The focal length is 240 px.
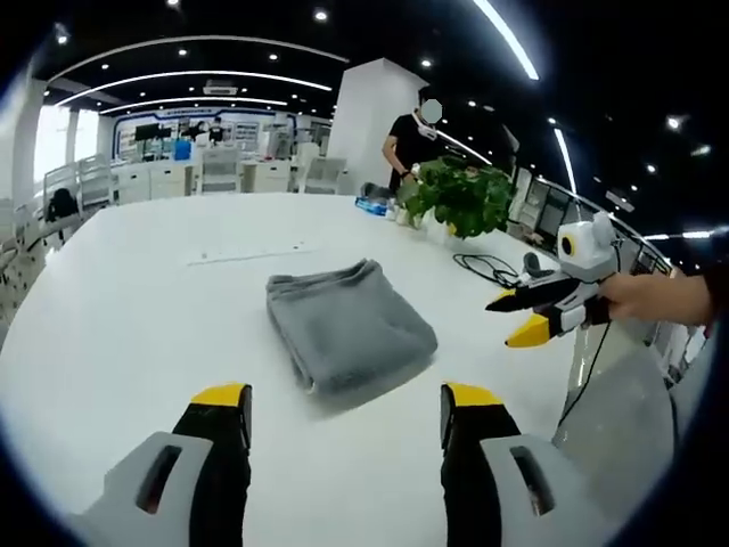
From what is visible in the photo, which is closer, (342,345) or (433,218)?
(342,345)

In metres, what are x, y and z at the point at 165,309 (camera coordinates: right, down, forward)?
(-0.273, 0.046, 0.265)

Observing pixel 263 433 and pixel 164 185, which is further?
pixel 164 185

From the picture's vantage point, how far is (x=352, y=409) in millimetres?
221

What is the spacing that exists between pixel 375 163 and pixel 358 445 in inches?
131.21

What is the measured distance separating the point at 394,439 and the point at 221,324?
248 mm

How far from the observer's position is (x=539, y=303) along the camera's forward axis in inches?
9.74

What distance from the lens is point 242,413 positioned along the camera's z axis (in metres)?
0.075

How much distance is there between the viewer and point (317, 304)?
0.288m

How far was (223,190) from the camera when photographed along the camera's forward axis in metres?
2.187

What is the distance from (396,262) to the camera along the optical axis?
57.5cm

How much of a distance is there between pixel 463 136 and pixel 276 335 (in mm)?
5673

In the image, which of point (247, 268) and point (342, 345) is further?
point (247, 268)

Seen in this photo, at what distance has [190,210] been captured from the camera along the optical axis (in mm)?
630

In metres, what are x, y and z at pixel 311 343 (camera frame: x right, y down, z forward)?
(-0.046, 0.069, 0.242)

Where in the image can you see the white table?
[125,307]

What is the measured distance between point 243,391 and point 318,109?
21.846 ft

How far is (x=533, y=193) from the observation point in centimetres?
505.2
